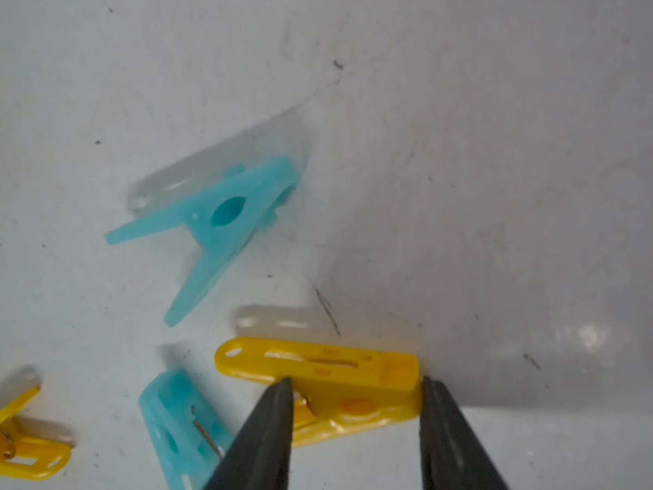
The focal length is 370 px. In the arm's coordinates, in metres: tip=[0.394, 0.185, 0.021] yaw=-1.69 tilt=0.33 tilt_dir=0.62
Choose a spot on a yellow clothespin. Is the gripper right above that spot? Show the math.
Yellow clothespin: pixel (357, 389)
Going straight down, the gripper lands at: (361, 402)
Offset right in the picture ≈ -0.001 m
Offset up in the picture ≈ 0.007 m
Picture right, in the arm's axes = (cos(yaw), sin(yaw)) = (cos(-1.69), sin(-1.69)) = (-0.119, -0.993)
Picture up, in the arm's axes = (-sin(yaw), cos(yaw)) = (0.993, -0.119)
Move = offset right × picture right + offset up × picture up = -0.001 × (-0.119, -0.993) + 0.007 × (0.993, -0.119) = (0.007, 0.000) m
Goal = tip + move = (0.394, 0.185) + (0.007, 0.000) = (0.401, 0.185) m
Distance to move = √(0.007² + 0.000²) = 0.007 m
Lined up (within 0.02 m)? 0.007 < 0.02, so yes
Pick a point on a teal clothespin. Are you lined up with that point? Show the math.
Teal clothespin: pixel (190, 436)
Going straight down, the gripper lands at: (361, 402)
Offset right in the picture ≈ -0.052 m
Offset up in the picture ≈ -0.020 m
Picture right, in the arm's axes = (cos(yaw), sin(yaw)) = (cos(-1.69), sin(-1.69)) = (-0.119, -0.993)
Picture up, in the arm's axes = (-sin(yaw), cos(yaw)) = (0.993, -0.119)
Move = offset right × picture right + offset up × picture up = -0.052 × (-0.119, -0.993) + (-0.020) × (0.993, -0.119) = (-0.014, 0.054) m
Goal = tip + move = (0.394, 0.185) + (-0.014, 0.054) = (0.380, 0.239) m
Distance to move = √((-0.014)² + 0.054²) = 0.056 m
Lined up (within 0.02 m)? 0.056 ≥ 0.02, so no
